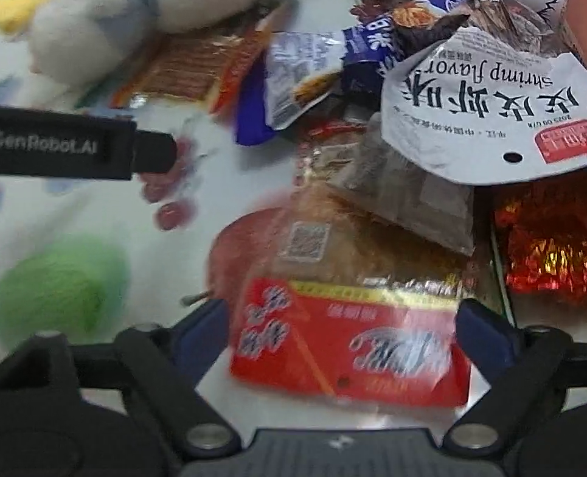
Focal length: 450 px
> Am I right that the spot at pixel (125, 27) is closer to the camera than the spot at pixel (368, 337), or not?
no
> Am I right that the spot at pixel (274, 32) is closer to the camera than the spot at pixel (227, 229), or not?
no
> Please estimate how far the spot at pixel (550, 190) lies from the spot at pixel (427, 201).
7.2 cm
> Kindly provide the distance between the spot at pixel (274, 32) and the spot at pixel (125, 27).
11.6 cm
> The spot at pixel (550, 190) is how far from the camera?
19.7 cm
